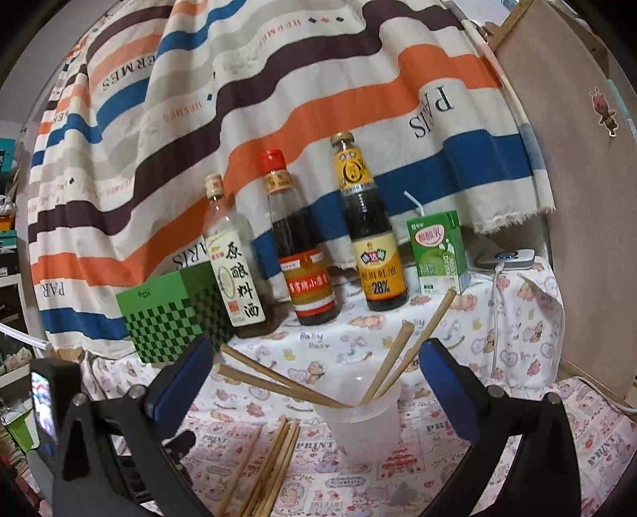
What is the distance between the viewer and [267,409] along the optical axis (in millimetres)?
334

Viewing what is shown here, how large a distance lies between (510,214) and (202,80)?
1.866ft

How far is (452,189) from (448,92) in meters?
0.14

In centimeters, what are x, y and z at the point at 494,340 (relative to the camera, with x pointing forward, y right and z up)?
(27.1, 25.5, -10.3)

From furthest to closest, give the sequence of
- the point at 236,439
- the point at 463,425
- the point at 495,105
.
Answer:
the point at 236,439
the point at 495,105
the point at 463,425

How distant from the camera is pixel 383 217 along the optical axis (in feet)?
0.97

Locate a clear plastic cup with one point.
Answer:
(362, 422)

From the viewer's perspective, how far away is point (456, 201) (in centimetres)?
29.7

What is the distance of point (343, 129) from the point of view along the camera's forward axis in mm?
307

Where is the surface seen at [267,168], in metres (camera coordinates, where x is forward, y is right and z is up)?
(0.322, -0.071, 0.142)

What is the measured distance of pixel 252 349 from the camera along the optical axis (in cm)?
31.9

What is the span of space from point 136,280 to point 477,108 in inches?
24.76

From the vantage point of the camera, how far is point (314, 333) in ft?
1.01

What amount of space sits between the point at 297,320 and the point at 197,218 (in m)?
0.26

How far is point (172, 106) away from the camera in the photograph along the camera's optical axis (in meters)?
0.32

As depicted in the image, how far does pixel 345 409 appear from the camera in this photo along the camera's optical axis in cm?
20.0

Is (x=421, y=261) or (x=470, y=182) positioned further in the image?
(x=421, y=261)

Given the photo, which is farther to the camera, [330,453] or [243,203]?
[243,203]
